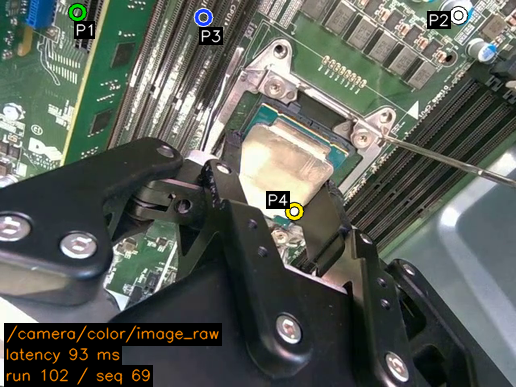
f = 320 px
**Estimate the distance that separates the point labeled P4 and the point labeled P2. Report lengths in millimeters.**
Approx. 101 mm.

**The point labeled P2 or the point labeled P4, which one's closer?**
The point labeled P2.

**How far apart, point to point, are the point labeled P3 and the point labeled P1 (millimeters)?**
Approx. 50 mm.

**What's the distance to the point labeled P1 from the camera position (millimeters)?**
Approx. 123 mm.

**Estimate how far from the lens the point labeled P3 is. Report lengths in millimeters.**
Approx. 121 mm.

